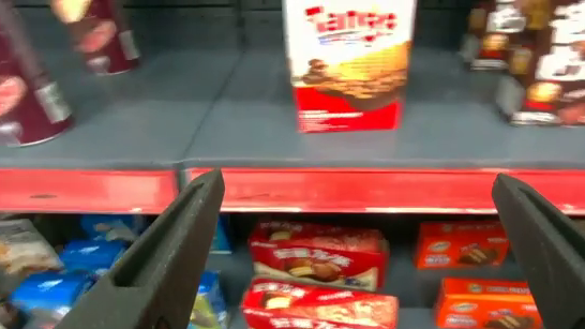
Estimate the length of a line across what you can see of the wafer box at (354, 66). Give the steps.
Physical size: about 11.4 cm
Edge pixels: (289, 66), (407, 66)
Size in the image = 407 - 289 = 118 px
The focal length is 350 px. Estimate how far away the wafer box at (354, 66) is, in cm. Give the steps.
Depth = focal length * physical size / size in the image = 350 * 11.4 / 118 = 33.8 cm
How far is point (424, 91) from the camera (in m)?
0.437
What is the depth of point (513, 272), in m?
0.714
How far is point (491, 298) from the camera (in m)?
0.578
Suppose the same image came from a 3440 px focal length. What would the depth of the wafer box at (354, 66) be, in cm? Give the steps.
Depth = focal length * physical size / size in the image = 3440 * 11.4 / 118 = 332.3 cm
